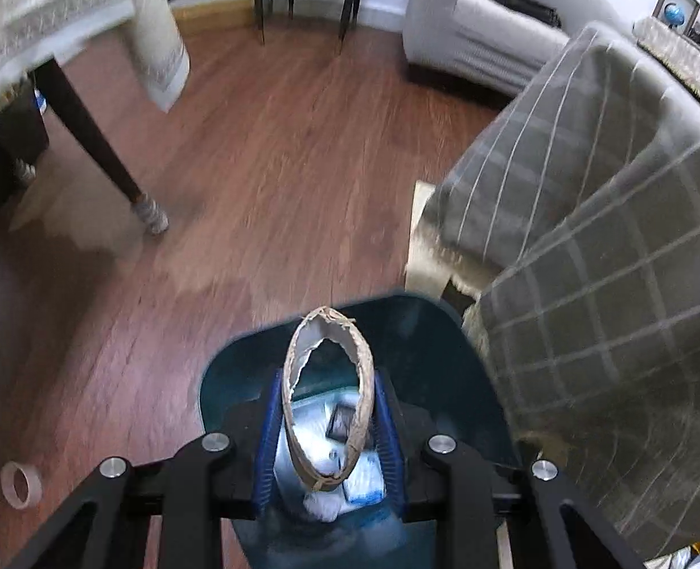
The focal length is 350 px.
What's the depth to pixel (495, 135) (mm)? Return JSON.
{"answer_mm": 268}
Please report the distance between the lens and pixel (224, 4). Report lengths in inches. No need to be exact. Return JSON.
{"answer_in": 42}
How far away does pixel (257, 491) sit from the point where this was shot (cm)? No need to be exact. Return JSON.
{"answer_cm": 6}
